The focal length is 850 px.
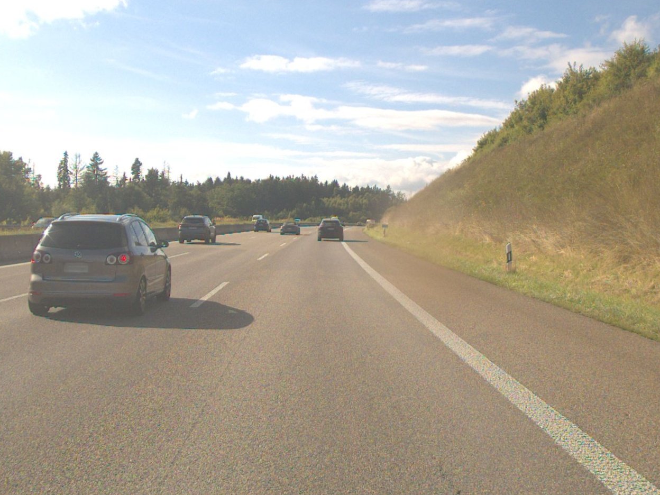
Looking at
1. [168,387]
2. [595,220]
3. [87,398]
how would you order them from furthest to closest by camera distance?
[595,220] → [168,387] → [87,398]

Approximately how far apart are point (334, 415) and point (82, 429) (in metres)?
1.93

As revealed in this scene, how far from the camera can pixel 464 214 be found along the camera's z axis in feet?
175

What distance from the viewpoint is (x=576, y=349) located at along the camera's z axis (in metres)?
10.7

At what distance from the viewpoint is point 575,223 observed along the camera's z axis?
88.7 ft

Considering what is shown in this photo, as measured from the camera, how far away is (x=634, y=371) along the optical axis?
9058 millimetres

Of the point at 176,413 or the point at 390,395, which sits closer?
the point at 176,413

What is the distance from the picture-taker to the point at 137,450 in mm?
5795

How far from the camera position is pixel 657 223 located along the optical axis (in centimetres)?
2101

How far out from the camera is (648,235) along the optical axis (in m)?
21.3

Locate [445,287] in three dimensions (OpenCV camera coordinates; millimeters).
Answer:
(2685, 898, 19877)

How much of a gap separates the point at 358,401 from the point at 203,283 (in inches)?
544

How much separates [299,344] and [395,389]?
9.64 ft

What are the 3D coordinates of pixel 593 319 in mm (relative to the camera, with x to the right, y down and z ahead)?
(4284, 1110, 13962)

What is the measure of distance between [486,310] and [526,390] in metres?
7.09

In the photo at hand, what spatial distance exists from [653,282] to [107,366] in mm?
14220

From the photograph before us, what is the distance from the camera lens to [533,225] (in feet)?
107

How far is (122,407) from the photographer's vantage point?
23.2 ft

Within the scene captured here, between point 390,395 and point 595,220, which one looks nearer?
point 390,395

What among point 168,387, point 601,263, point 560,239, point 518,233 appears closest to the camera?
point 168,387

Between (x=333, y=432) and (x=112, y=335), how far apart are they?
5773 mm

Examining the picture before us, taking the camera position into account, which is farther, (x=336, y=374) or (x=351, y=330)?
(x=351, y=330)

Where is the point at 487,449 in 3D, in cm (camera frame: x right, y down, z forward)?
(107, 131, 587)
